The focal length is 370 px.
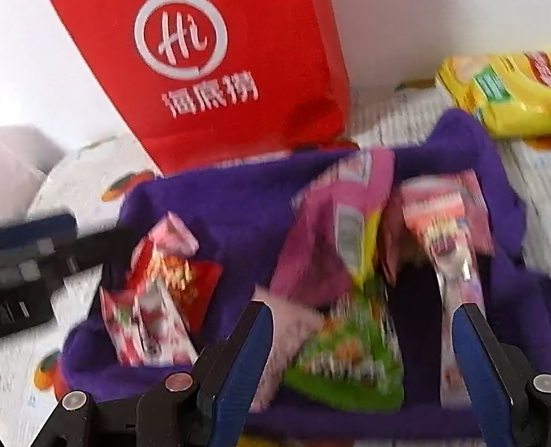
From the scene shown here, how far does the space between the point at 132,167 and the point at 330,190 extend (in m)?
0.331

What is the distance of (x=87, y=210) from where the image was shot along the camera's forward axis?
17.29 inches

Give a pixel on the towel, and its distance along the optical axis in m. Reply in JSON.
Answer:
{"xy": [246, 196], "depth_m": 0.330}

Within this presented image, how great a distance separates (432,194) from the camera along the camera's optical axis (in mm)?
214

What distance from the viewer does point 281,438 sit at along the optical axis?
0.626 ft

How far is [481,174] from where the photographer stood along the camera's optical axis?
0.239m

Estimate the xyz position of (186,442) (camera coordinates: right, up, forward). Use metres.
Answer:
(-0.021, -0.044, 0.066)

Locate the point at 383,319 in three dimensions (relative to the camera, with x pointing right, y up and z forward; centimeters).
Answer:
(5.6, -5.2, 19.0)

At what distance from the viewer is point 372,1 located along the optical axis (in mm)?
332

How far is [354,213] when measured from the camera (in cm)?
20.8

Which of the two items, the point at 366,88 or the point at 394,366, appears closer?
the point at 394,366

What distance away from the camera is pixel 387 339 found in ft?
0.615

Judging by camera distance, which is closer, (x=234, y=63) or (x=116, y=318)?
(x=116, y=318)

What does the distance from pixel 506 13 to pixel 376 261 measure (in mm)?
326

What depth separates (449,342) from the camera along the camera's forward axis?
183 mm

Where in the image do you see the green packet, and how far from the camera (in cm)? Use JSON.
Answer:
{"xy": [349, 353], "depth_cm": 19.0}

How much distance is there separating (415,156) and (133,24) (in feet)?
0.853

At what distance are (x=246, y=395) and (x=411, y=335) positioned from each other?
0.156 m

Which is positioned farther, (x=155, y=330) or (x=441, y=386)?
(x=155, y=330)
